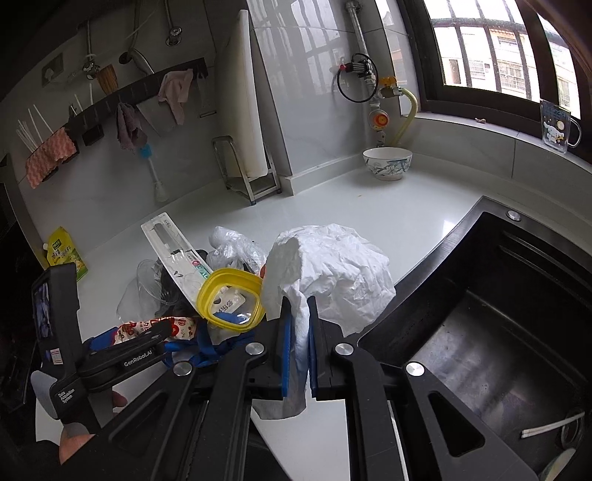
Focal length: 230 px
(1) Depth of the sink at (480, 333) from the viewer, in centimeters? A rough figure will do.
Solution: 32
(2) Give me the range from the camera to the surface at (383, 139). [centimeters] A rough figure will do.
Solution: 50
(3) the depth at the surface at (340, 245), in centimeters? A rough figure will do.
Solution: 14
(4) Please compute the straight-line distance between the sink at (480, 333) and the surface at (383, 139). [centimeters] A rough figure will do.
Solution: 51
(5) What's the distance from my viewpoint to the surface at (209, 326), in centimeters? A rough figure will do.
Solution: 22
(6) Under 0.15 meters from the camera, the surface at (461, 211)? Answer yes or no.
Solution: No
